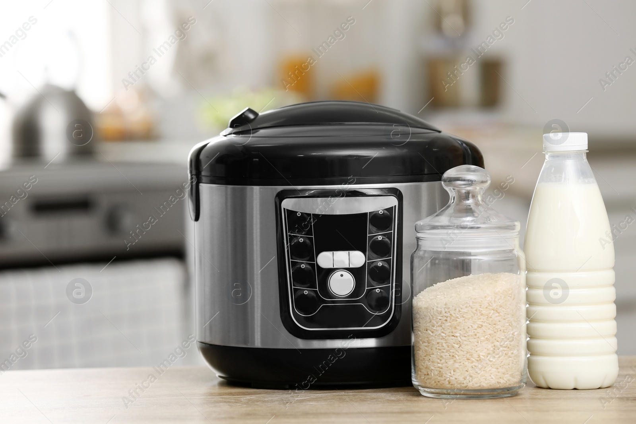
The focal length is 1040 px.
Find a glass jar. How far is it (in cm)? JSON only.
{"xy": [468, 297], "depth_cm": 91.1}
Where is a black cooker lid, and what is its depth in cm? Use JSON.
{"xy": [329, 147], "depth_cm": 96.8}
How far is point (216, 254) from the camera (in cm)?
100.2
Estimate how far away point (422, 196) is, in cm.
98.4
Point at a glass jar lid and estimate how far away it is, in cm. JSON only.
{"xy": [467, 217], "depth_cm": 93.5}
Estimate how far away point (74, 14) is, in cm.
303.3
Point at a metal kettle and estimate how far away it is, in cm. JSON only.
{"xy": [53, 126], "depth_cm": 238.6}
